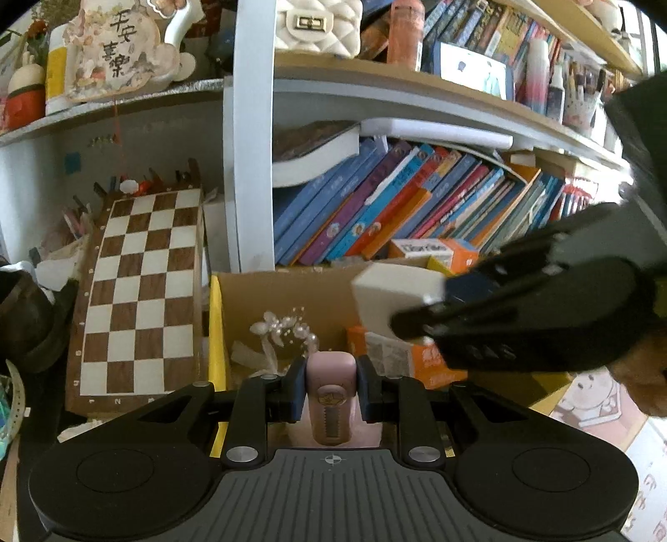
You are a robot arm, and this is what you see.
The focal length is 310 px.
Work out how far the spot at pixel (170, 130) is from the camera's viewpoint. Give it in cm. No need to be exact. approx. 47 centimetres
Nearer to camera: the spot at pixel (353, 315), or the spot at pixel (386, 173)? the spot at pixel (353, 315)
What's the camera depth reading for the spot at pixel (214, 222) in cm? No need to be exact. approx. 38 centimetres
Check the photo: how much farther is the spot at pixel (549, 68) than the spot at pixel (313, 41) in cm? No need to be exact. approx. 10 centimetres
